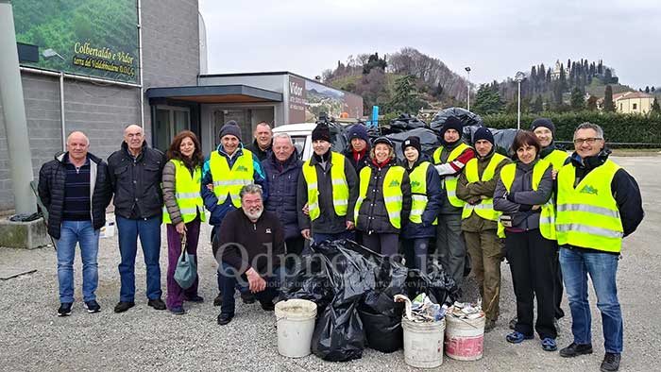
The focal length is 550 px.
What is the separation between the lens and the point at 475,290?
612cm

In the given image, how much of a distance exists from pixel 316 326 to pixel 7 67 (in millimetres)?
6396

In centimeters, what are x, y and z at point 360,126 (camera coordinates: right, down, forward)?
(30, -60, 548)

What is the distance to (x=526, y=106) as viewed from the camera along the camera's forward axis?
76688mm

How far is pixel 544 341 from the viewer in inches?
172

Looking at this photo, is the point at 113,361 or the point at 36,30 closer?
the point at 113,361

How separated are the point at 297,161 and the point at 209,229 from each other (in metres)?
4.98

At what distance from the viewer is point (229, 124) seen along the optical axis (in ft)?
18.3

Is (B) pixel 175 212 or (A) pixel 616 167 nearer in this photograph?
(A) pixel 616 167

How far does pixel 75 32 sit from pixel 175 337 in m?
9.36

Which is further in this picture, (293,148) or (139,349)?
(293,148)

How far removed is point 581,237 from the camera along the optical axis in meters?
3.89

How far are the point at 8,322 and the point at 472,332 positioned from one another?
4122 mm

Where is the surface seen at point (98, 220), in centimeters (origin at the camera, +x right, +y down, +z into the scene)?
(-218, 32, 519)

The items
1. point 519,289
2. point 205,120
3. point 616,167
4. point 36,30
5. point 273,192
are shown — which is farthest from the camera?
point 205,120

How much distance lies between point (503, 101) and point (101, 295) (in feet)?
213

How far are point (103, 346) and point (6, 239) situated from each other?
4668 mm

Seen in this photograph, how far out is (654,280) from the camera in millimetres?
6605

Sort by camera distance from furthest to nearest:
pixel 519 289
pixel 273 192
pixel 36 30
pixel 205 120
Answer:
pixel 205 120 > pixel 36 30 > pixel 273 192 > pixel 519 289

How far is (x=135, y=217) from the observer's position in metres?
5.19

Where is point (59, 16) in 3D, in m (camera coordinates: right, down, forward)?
(-5.50, -3.45, 11.21)

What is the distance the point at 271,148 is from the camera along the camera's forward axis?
6.07 m

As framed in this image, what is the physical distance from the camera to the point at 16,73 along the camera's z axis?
26.3 ft
